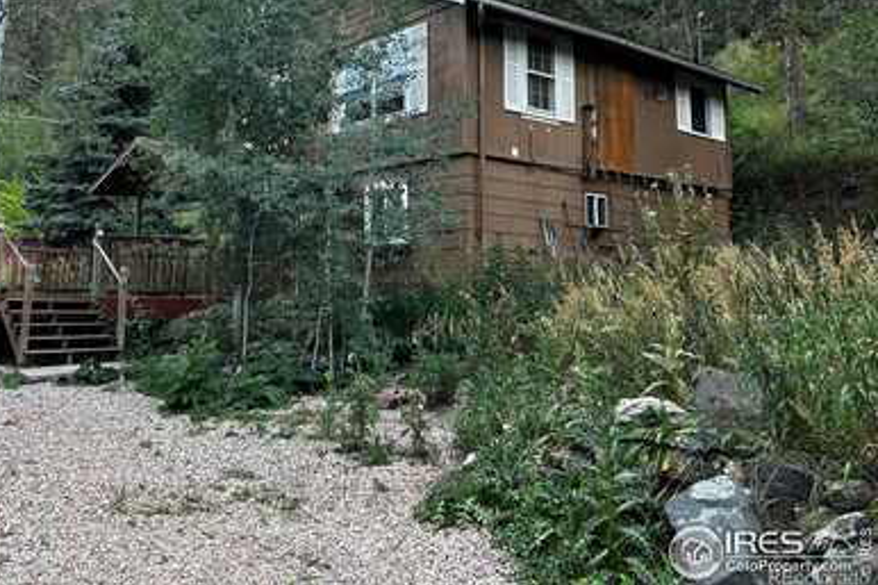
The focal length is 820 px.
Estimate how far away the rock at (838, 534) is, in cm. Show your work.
Edges: (810, 535), (874, 528)
True size ≈ 26.9 cm
Size in pixels = √((874 - 810)² + (535 - 528)²) = 64 px
Depth = focal length × true size / size in pixels = 820 × 26.9 / 64 = 344.7 cm
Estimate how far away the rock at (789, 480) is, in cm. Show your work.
Edges: (757, 482), (814, 482)
True size ≈ 26.4 cm
Size in pixels = 814 - 757 = 57 px
Depth = focal length × true size / size in pixels = 820 × 26.4 / 57 = 379.8 cm
